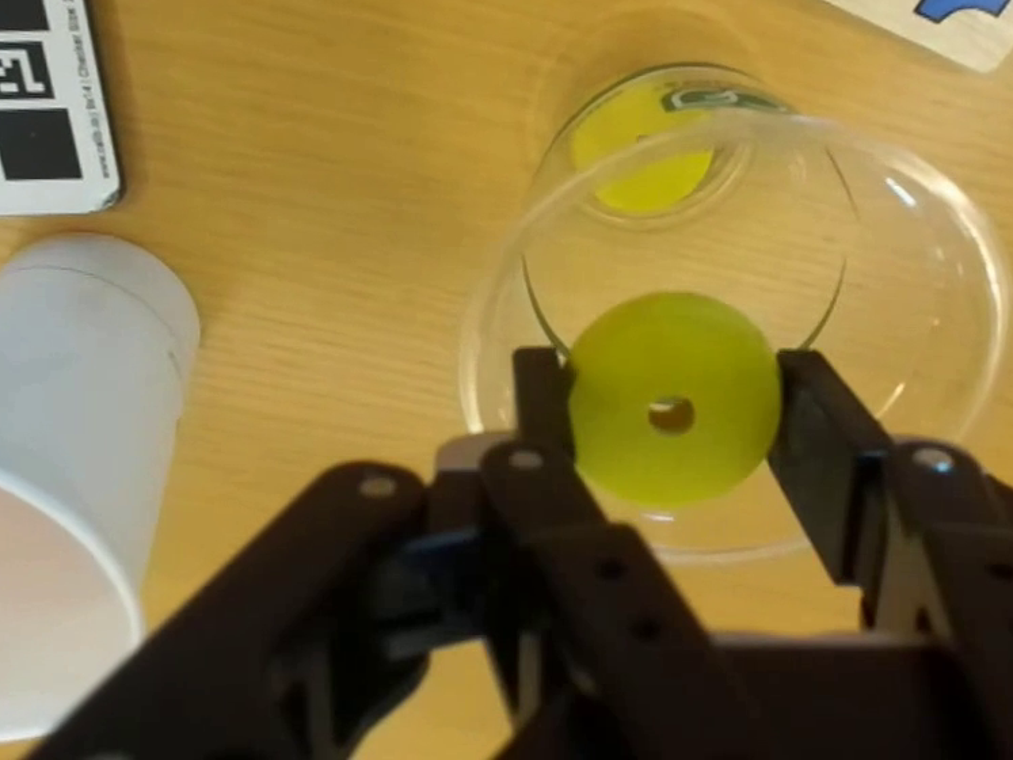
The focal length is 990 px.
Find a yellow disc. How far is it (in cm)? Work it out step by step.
Pixel: (671, 368)
Endpoints: (669, 291), (679, 507)
Span in pixels = √((679 − 669)² + (507 − 291)²) = 216 px
Actual span ≈ 3.7 cm
Depth = focal length × actual span / span in pixels = 990 × 3.7 / 216 = 17.0 cm
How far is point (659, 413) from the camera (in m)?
0.17
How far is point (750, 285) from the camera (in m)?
0.29
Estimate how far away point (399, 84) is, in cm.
25.9
